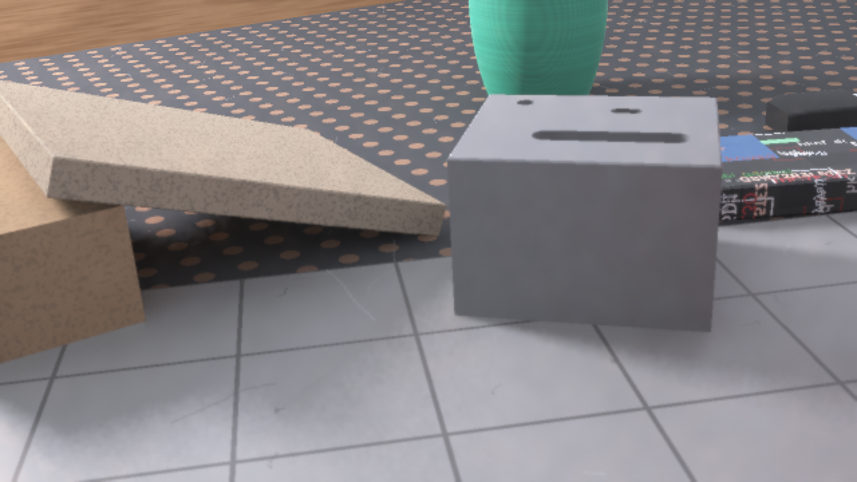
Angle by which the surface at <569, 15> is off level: 88 deg
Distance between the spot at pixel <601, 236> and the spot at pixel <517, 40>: 0.190 m
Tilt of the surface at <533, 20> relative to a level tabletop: 88 deg
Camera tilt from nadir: 66 deg
